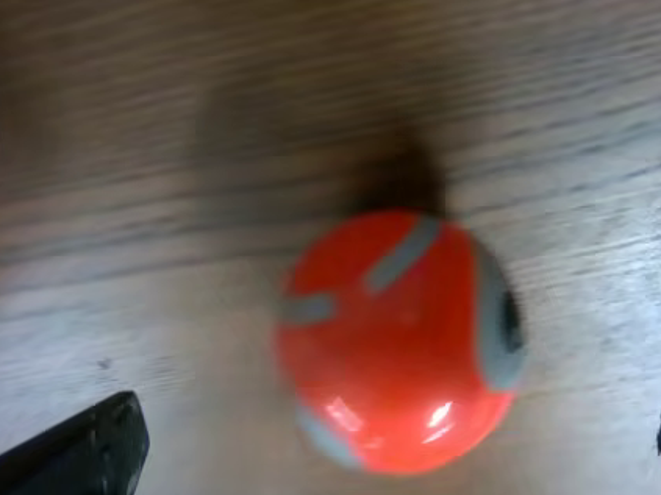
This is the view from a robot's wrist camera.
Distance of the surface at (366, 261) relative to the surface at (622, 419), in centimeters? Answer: 13.0 centimeters
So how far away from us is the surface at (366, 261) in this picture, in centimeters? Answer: 9.9 centimeters
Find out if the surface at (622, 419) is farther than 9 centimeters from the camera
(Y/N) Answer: Y
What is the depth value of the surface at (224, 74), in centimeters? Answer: 12.3 centimeters
